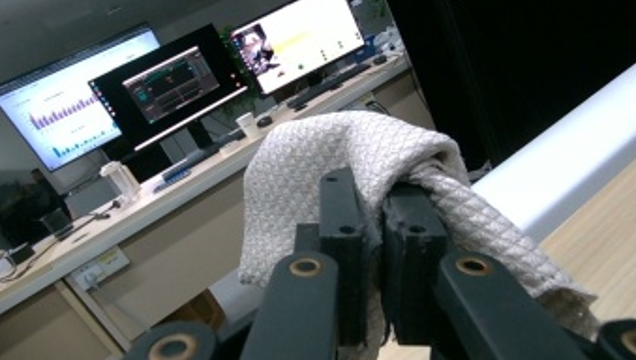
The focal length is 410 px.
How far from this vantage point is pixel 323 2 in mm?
2029

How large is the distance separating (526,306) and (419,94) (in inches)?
77.01

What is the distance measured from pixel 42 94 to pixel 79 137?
1.670 feet

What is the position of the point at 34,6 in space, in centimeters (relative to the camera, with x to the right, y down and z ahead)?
(-311.7, -191.6, 452.9)

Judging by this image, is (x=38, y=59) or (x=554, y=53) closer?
(x=554, y=53)

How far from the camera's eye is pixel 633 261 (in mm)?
462

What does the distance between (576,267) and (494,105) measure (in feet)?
4.025

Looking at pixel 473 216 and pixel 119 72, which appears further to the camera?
pixel 119 72

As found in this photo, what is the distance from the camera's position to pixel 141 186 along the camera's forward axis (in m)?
1.916

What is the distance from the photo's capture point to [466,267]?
71 mm

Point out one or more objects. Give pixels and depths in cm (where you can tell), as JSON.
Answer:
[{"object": "cloth", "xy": [338, 158], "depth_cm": 12.0}, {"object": "white bar", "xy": [593, 126]}]

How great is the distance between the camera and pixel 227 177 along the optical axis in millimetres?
1613

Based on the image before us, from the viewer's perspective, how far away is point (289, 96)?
2.194m

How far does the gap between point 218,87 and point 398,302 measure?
2037 mm

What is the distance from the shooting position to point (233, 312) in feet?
6.830

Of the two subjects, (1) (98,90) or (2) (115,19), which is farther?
(2) (115,19)

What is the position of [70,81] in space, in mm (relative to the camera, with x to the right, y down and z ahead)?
(-2420, -967, 4030)

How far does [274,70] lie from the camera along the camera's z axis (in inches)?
81.18
